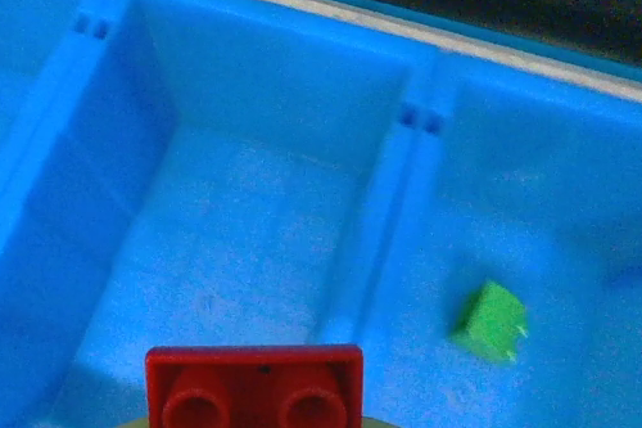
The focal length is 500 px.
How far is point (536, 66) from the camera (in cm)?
33.7
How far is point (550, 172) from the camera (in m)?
0.246
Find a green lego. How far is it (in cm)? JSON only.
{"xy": [488, 330], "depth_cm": 26.1}
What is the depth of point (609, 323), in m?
0.274
